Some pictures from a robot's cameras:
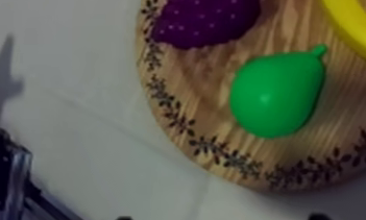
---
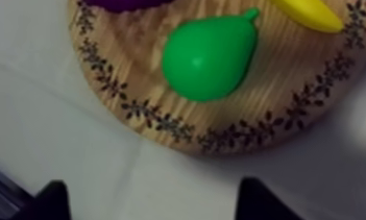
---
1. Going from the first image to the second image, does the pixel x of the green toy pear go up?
No
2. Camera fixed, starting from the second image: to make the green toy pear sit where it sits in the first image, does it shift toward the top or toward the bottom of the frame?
Toward the bottom
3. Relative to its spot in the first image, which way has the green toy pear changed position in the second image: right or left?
Left
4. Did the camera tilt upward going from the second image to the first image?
Yes
